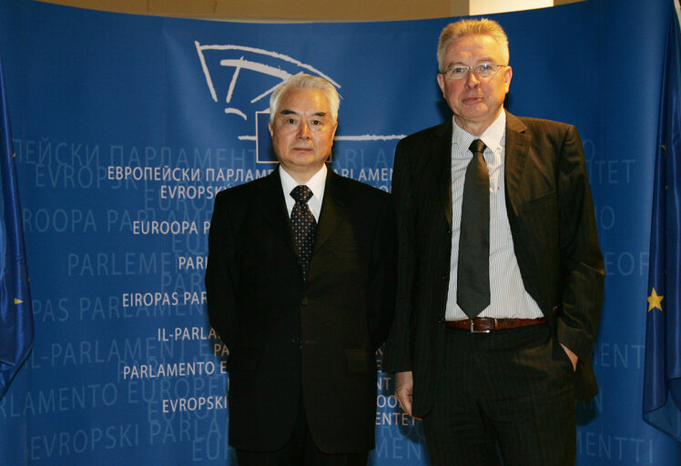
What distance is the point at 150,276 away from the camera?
3.31 meters

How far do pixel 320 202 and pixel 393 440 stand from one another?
1591mm

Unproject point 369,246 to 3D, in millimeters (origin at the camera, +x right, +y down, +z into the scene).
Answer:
(93, 43, 2283)

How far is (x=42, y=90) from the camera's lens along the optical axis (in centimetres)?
312

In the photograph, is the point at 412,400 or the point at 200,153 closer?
the point at 412,400

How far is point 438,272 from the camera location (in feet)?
7.00

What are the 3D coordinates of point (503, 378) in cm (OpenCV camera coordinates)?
(47, 42, 204)

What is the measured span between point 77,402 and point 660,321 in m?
2.54

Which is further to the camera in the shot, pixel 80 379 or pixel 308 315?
pixel 80 379

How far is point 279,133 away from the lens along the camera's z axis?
230cm

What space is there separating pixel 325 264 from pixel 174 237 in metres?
1.38

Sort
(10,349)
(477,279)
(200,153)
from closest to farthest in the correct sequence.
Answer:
(477,279) → (10,349) → (200,153)

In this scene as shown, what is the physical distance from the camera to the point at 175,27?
3.34m

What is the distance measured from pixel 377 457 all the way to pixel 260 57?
203 centimetres

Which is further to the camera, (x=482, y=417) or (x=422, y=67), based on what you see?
(x=422, y=67)

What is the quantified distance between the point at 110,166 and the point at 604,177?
89.0 inches

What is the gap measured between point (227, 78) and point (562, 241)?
74.9 inches

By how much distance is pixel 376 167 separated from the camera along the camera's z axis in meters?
3.47

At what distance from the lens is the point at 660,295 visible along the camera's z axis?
2.85m

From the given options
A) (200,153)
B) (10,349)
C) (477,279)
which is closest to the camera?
(477,279)

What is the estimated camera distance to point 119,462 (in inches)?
128

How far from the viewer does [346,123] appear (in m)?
3.45

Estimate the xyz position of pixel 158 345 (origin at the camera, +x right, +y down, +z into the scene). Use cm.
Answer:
(-86, 53, 331)
